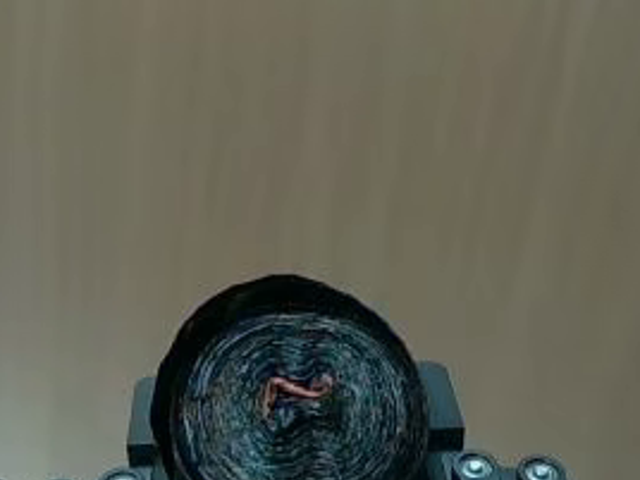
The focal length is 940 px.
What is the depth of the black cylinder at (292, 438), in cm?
14.0
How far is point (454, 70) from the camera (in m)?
0.439
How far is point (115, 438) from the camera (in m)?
0.547
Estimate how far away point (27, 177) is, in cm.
52.0
